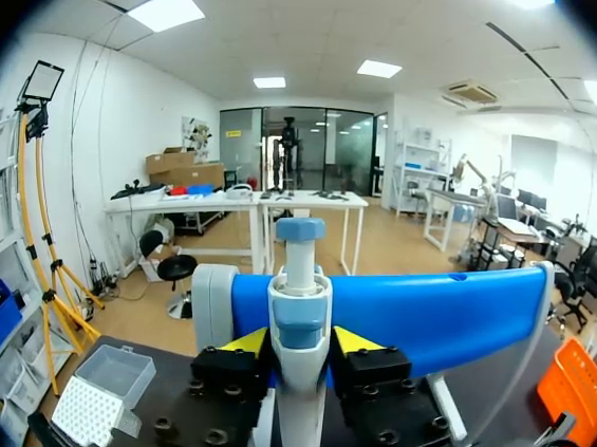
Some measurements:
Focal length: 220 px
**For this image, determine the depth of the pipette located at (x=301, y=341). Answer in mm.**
75 millimeters

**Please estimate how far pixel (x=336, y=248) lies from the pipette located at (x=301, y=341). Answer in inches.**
102.1 inches

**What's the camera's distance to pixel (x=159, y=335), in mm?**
1187 millimeters

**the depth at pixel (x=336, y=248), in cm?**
261.7 centimeters

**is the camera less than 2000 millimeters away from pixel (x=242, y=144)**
no

